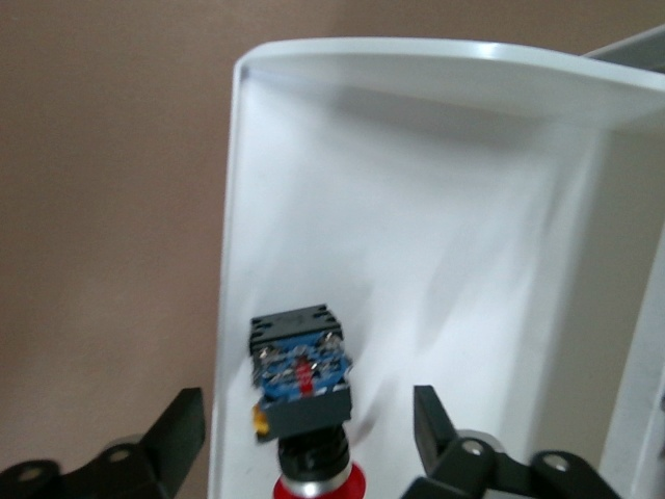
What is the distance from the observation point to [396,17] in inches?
11.78

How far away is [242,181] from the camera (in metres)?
0.150

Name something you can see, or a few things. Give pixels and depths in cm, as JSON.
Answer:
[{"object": "red button", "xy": [303, 388], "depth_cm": 14.3}]

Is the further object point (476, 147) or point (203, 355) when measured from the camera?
point (203, 355)

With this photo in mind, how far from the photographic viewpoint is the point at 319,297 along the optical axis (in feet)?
0.549

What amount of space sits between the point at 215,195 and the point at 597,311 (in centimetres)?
24.6

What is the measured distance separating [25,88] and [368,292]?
260 millimetres

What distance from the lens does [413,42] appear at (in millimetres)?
112

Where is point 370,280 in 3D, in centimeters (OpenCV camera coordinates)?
(1.5, 1.2, 17.2)

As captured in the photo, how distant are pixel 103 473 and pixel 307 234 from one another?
0.326 feet

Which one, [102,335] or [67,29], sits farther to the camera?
[102,335]

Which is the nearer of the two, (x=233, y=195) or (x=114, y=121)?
(x=233, y=195)

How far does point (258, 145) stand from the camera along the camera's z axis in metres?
0.148

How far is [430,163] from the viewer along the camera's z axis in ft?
0.552

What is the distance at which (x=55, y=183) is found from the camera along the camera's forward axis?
271 mm

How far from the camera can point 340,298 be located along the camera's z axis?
0.557 ft

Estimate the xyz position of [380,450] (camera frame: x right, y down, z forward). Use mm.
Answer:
(21, 93, 187)

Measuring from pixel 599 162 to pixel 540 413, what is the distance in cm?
12.1
